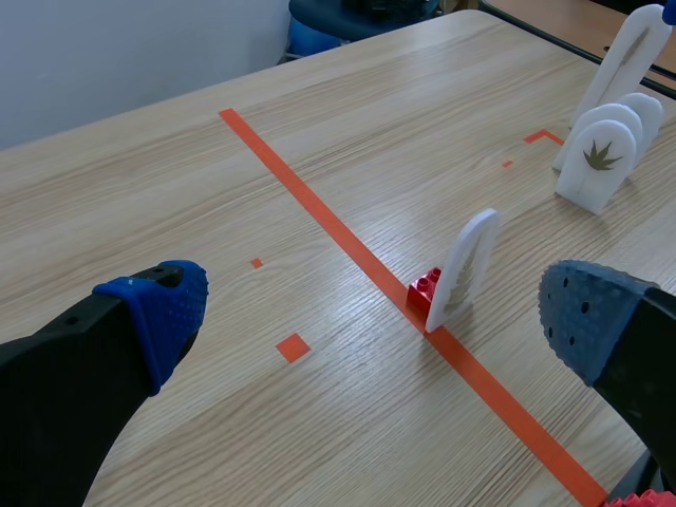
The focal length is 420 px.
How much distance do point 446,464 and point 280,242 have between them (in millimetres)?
233

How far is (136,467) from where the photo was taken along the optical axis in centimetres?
27.5

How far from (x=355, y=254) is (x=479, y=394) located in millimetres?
161

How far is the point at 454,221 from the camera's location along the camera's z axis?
422mm

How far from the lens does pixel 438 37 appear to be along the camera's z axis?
662mm

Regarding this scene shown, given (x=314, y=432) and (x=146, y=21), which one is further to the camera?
(x=146, y=21)

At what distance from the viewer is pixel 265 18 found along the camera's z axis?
1.527 meters

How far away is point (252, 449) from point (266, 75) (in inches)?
19.32

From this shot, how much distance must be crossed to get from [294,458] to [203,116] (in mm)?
416

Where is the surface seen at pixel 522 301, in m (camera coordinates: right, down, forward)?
(0.159, 0.035, 0.365)

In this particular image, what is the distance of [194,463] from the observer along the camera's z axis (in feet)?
0.911

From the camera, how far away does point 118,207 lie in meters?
0.416

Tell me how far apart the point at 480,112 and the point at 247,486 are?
501mm

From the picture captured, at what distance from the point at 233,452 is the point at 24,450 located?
0.245 metres

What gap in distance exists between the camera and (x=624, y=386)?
0.274 feet

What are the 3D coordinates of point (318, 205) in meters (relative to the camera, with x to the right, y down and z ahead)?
(-0.024, -0.058, 0.427)

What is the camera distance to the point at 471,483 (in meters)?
0.275

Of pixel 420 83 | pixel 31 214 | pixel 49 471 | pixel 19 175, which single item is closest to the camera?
pixel 49 471

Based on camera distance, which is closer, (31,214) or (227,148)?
(31,214)

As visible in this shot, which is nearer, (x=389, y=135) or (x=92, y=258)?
(x=92, y=258)

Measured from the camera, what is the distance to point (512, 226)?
42.0cm

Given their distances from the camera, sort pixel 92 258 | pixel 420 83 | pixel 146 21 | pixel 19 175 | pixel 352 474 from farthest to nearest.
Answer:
pixel 146 21 > pixel 420 83 > pixel 19 175 > pixel 92 258 > pixel 352 474

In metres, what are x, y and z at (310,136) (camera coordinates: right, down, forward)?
(-0.038, -0.150, 0.497)
